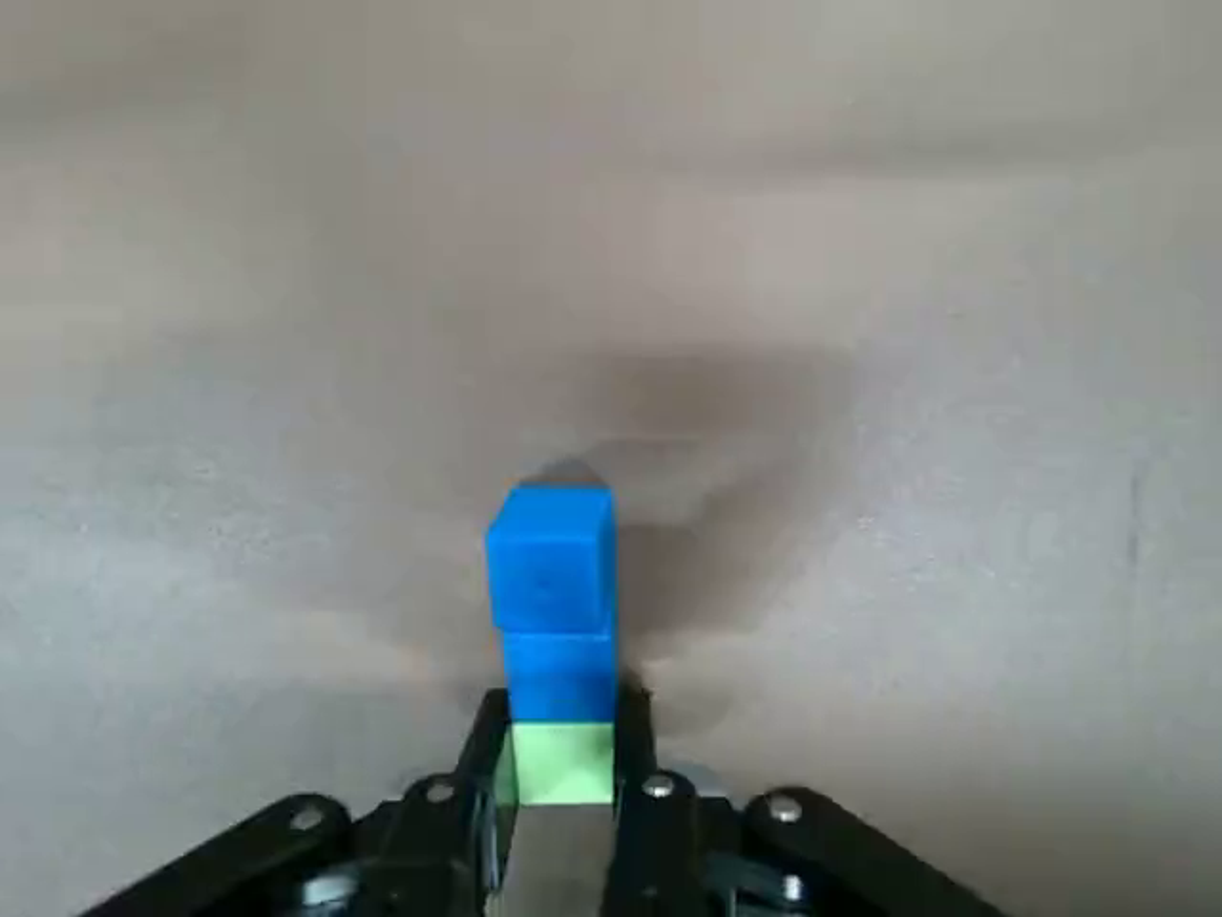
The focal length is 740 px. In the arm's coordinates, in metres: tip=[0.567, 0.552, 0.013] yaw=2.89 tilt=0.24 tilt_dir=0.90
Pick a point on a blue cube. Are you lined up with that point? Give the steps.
Blue cube: at (554, 530)
Going straight down, the gripper lands at: (573, 720)
Error right in the picture ≈ 0.001 m
Error up in the picture ≈ 0.052 m
Picture right, in the arm's axes = (cos(yaw), sin(yaw)) = (cos(2.89), sin(2.89)) = (-0.969, 0.249)
Picture up, in the arm's axes = (-sin(yaw), cos(yaw)) = (-0.249, -0.969)
Move = error right × picture right + error up × picture up = 0.001 × (-0.969, 0.249) + 0.052 × (-0.249, -0.969) = (-0.014, -0.050) m
Target = tip + move = (0.567, 0.552) + (-0.014, -0.050) = (0.553, 0.502) m
Distance to move = √((-0.014)² + (-0.050)²) = 0.052 m
Lined up (within 0.02 m)? 0.052 ≥ 0.02, so no
